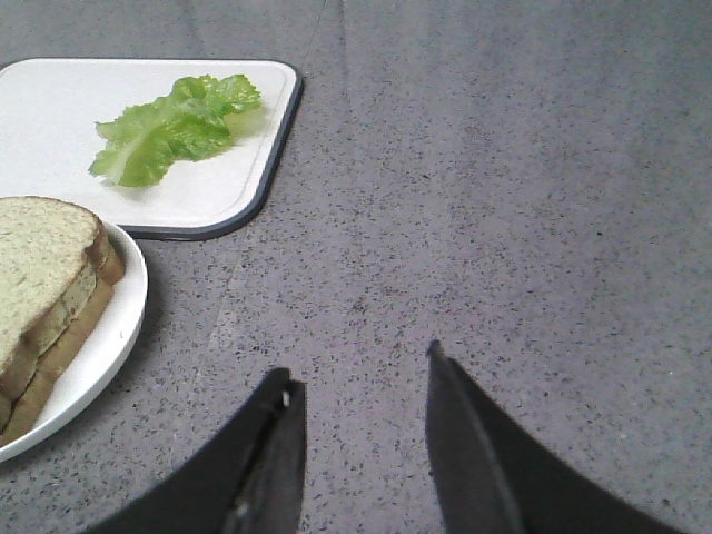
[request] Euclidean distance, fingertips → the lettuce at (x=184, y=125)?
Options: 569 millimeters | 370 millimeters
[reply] 370 millimeters
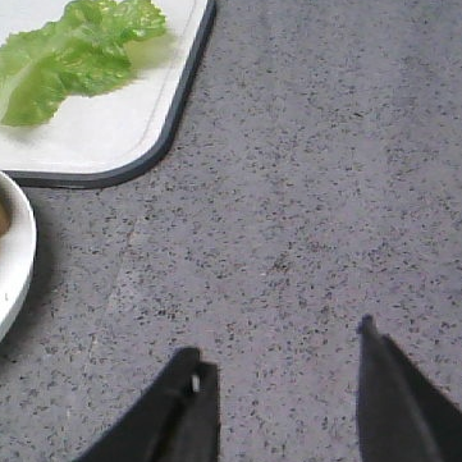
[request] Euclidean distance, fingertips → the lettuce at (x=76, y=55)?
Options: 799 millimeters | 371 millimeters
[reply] 371 millimeters
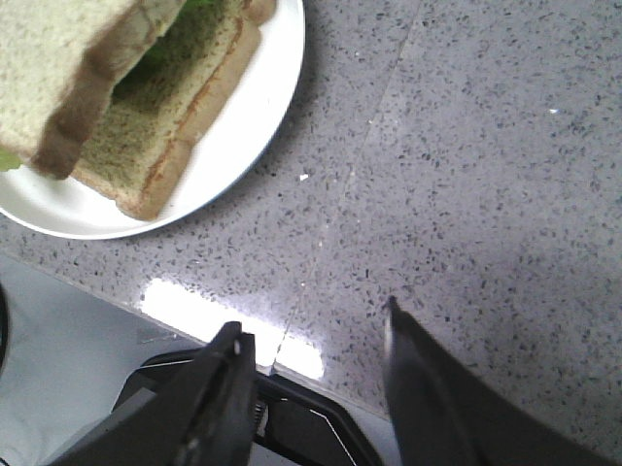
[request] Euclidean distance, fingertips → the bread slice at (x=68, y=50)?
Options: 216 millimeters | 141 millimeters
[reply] 141 millimeters
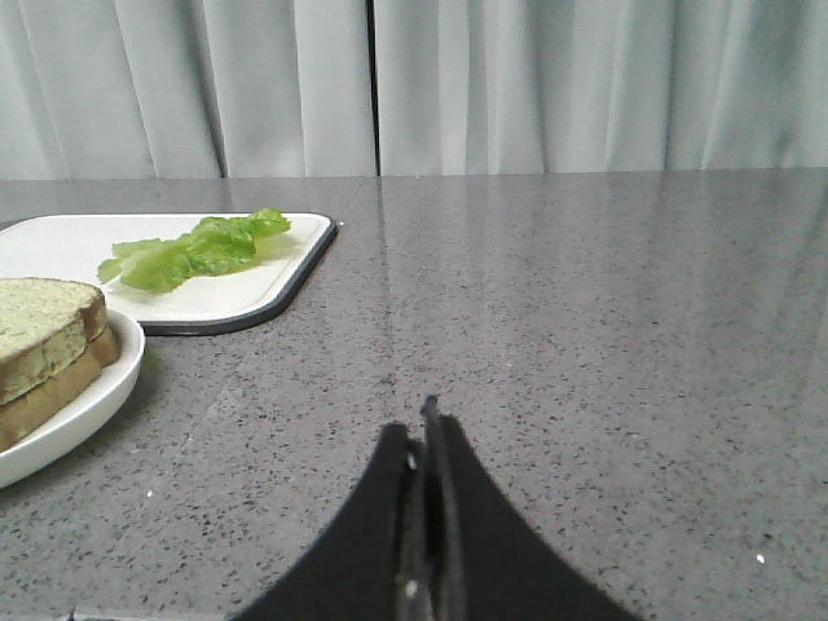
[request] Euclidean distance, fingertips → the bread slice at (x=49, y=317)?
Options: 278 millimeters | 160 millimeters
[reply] 278 millimeters
